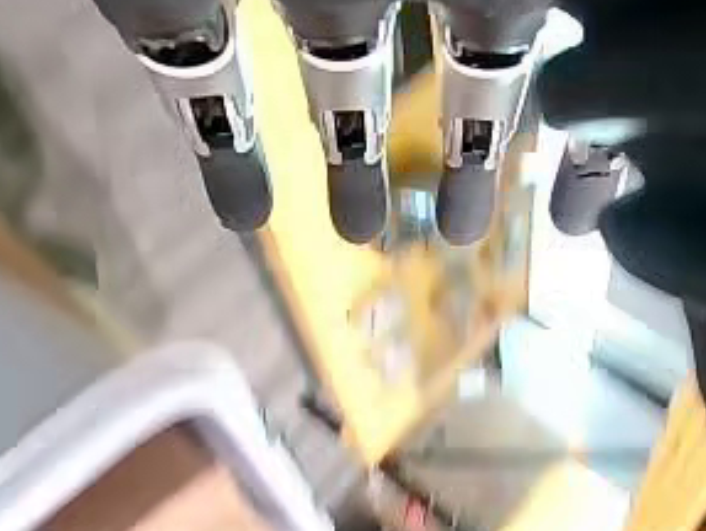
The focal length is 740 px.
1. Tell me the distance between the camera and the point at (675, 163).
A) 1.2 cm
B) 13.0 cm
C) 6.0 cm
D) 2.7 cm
C
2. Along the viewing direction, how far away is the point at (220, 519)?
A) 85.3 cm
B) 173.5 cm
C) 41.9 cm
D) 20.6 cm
C
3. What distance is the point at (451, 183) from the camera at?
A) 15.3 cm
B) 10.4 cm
A
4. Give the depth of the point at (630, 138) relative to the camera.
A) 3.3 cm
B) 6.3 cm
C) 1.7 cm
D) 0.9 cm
B
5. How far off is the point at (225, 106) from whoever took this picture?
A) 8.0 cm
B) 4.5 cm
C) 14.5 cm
C
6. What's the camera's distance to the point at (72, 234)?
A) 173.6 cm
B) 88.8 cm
B
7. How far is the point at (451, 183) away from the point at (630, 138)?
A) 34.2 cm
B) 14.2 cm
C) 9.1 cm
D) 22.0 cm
C
